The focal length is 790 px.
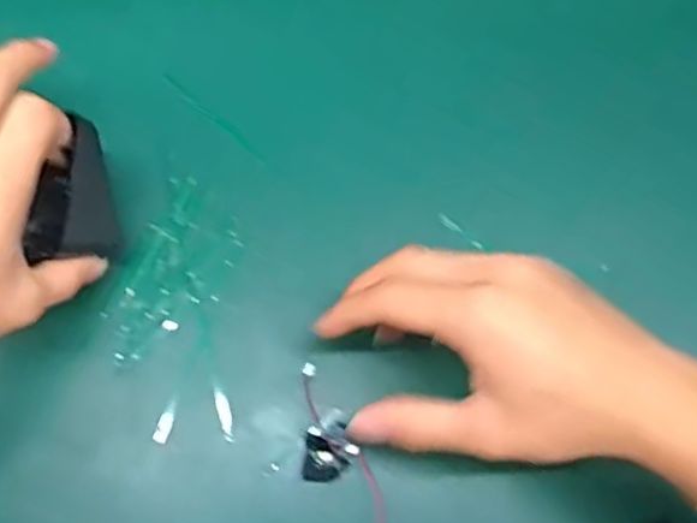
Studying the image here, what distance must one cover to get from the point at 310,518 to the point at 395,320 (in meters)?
0.126

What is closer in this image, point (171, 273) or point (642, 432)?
point (642, 432)

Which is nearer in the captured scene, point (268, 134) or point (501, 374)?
point (501, 374)

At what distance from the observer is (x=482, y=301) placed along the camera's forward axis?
1.015ft

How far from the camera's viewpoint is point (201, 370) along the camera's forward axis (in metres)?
0.415

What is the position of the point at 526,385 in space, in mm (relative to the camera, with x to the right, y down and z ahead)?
(68, 47, 301)

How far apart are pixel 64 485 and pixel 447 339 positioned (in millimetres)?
219

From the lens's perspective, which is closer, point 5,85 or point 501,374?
point 501,374

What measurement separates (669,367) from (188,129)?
27.9 cm

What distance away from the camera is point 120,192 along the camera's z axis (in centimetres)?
43.2

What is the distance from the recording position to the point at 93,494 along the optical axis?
15.59 inches

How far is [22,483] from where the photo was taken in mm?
391

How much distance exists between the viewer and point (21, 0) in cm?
44.7

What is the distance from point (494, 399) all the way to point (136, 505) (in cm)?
20.2

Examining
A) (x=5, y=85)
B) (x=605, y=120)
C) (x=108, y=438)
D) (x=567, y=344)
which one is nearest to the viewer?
(x=567, y=344)

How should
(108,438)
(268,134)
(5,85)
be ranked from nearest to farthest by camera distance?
(5,85) → (108,438) → (268,134)

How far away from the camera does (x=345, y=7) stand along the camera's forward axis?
468 mm

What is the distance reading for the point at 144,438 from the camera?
0.406 metres

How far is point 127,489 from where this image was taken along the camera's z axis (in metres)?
0.399

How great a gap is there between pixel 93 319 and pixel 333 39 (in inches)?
8.38

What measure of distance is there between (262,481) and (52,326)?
139 mm

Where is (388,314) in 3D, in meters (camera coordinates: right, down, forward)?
(0.017, 0.023, 0.334)

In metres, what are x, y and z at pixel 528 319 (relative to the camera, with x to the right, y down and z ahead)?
(0.068, 0.022, 0.301)
